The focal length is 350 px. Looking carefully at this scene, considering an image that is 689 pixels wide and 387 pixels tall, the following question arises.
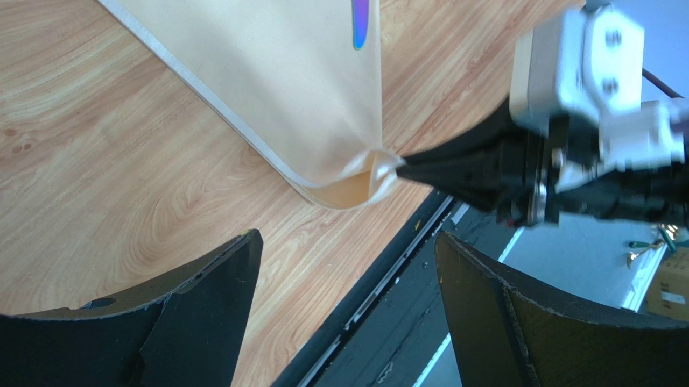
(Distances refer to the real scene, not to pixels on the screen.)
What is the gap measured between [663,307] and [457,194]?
11.979ft

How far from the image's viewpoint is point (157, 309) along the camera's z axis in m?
0.070

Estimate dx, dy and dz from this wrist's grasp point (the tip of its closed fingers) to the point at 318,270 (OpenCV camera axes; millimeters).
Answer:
(-30, 53, 194)

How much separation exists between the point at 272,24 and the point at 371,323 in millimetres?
313

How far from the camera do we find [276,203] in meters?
0.315

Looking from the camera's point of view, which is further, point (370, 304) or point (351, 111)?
point (370, 304)

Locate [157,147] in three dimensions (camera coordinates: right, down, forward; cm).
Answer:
(-14.5, -3.8, 26.2)

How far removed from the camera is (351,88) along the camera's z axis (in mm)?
346

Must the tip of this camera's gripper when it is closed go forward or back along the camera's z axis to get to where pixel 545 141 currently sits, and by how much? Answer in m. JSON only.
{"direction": "forward", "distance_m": 0.025}

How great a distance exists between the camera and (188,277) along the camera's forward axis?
91 mm

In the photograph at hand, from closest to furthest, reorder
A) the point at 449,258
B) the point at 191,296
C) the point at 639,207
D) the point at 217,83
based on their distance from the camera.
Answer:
the point at 191,296
the point at 449,258
the point at 639,207
the point at 217,83

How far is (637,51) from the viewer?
0.443ft

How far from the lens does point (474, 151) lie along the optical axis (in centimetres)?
22.7

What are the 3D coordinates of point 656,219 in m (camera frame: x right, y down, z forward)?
(0.171, 0.013, 0.192)

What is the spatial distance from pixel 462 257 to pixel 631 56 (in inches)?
4.13

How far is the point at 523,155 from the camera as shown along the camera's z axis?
7.26 inches

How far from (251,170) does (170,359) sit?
23.8 centimetres

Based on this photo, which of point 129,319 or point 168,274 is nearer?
point 129,319

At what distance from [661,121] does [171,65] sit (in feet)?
0.965

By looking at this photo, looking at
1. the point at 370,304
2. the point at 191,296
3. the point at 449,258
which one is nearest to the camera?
the point at 191,296

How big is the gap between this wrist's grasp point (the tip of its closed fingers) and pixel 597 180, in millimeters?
145

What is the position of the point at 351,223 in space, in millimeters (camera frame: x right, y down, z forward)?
(2, 27, 358)

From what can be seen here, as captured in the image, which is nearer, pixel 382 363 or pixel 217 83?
pixel 217 83

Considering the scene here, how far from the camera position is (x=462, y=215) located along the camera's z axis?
0.440 m

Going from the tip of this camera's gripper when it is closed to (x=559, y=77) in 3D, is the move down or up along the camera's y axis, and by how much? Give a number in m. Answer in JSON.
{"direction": "up", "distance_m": 0.063}

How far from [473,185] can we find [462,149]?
2.8cm

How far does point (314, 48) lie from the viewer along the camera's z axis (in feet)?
1.054
